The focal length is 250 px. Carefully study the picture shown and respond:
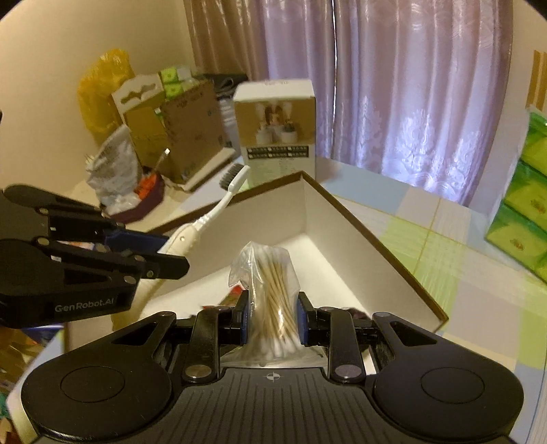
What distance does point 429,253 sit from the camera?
341 millimetres

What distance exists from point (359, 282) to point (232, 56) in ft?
5.22

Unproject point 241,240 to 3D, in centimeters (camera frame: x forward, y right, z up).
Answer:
(34.1, -3.9, -0.7)

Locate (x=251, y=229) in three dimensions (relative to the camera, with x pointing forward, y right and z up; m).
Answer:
(0.335, -0.025, 0.008)

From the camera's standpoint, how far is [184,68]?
41.31 inches

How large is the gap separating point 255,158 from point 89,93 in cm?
121.7

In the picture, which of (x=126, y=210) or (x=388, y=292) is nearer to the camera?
(x=388, y=292)

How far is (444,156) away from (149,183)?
137.9 centimetres

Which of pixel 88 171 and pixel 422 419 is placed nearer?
pixel 422 419

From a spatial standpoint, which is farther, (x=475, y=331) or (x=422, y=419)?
(x=475, y=331)

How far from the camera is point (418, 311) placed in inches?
7.66

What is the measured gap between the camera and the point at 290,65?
1156 millimetres

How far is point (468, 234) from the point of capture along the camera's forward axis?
35.2 centimetres

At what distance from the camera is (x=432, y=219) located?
0.39 meters

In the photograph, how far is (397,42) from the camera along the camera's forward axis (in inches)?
31.11

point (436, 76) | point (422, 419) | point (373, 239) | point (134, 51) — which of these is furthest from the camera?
point (134, 51)

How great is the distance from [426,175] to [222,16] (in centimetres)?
152.5

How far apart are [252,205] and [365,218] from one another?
8.05 inches

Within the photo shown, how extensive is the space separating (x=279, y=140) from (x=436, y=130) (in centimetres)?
101.8

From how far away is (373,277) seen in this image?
25.4 centimetres

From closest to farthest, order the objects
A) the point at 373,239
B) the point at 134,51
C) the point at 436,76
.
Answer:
the point at 373,239
the point at 436,76
the point at 134,51

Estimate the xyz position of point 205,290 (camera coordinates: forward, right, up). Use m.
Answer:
(0.343, -0.090, -0.077)

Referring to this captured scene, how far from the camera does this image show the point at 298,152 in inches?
16.58
